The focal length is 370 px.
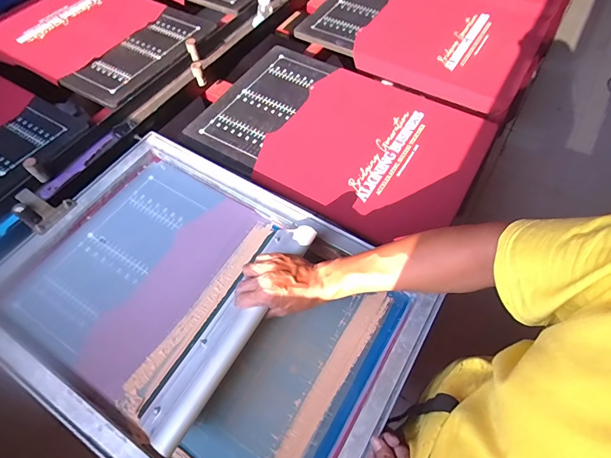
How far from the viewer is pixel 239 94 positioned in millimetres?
875

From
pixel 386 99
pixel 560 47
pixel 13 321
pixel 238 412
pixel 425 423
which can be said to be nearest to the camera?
pixel 425 423

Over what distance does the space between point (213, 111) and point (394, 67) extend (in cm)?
46.5

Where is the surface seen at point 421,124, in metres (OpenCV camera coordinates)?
(0.250, -0.225, 0.799)

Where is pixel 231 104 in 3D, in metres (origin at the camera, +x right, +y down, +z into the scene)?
(-0.171, -0.289, 0.859)

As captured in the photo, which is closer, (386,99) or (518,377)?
(518,377)

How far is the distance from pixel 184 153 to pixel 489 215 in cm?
151.4

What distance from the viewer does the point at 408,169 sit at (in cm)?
78.2

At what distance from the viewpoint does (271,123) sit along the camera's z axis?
818mm

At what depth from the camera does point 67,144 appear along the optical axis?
785mm

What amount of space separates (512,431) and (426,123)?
0.658m

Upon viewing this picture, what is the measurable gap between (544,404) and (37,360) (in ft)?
2.119

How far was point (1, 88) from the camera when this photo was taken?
0.897m

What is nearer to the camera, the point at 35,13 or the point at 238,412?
the point at 238,412

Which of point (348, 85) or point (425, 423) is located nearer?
point (425, 423)

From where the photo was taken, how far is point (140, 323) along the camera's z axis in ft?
1.994

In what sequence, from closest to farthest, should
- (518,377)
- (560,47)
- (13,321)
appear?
(518,377) → (13,321) → (560,47)

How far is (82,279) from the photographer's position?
0.642m

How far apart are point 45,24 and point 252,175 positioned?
815mm

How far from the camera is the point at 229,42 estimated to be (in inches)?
38.69

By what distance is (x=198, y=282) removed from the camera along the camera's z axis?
25.10 inches

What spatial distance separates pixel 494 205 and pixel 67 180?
1.682 meters

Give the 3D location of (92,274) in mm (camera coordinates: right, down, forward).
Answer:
(-371, 79, 647)
